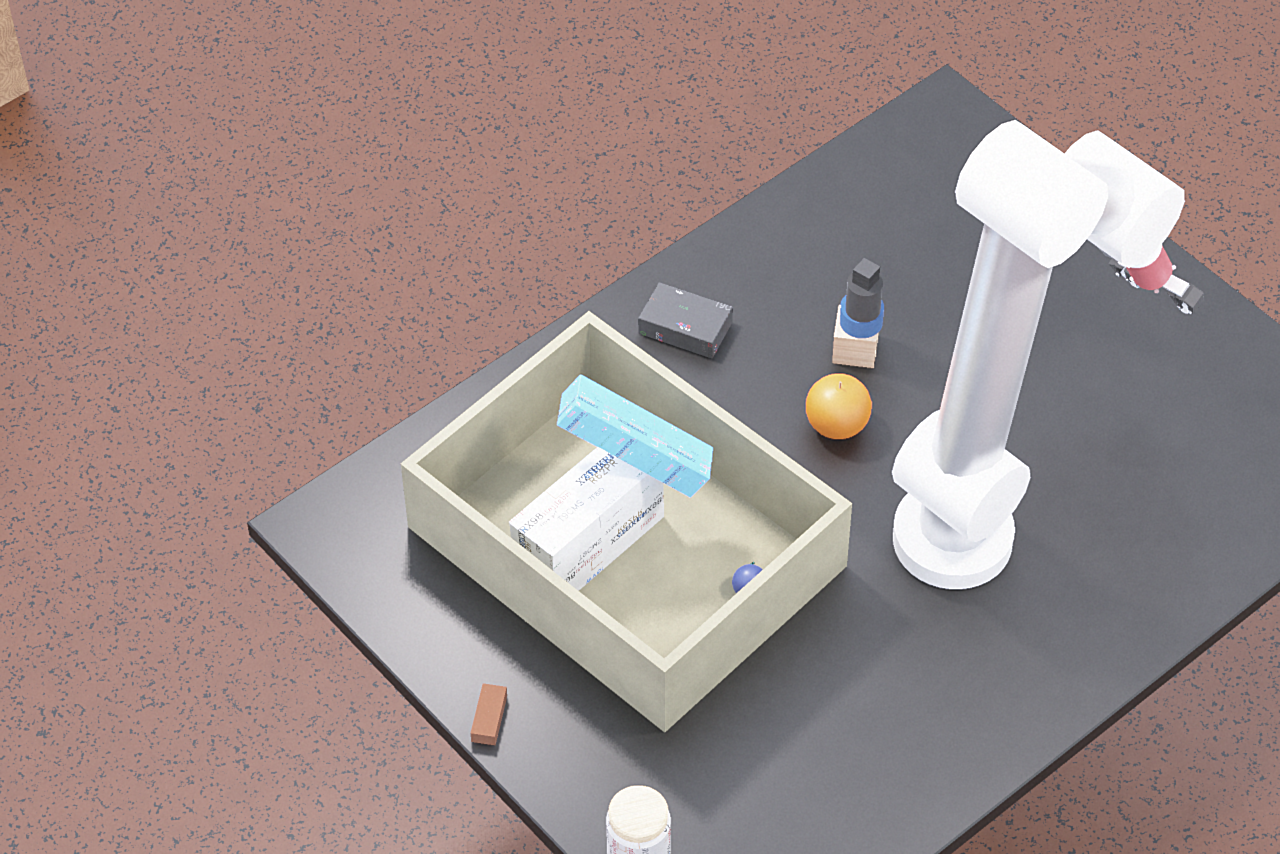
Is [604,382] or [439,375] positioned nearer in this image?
[604,382]

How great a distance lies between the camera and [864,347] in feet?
11.65

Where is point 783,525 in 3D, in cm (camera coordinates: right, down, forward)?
(16.3, 11.2, 342.9)

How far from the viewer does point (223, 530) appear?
4301 mm

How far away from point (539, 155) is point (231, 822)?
1.25 metres

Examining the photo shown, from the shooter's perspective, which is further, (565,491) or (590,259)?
(590,259)

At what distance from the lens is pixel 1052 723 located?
3279 millimetres

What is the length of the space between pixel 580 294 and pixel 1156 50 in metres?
1.05

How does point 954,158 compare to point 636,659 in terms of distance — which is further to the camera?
point 954,158

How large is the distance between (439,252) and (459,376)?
0.24 meters

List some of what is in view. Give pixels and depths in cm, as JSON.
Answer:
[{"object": "box", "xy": [685, 320], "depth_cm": 358.7}]

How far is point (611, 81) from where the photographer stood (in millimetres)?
4832

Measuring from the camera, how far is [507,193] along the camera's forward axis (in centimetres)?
468.8

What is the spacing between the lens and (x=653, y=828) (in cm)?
303.4

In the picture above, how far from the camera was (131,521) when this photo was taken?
431.2 cm

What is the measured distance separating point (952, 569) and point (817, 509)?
16.5 cm

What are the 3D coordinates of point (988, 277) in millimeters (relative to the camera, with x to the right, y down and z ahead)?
(353, -151, 3066)

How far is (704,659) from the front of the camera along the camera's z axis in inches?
127.67
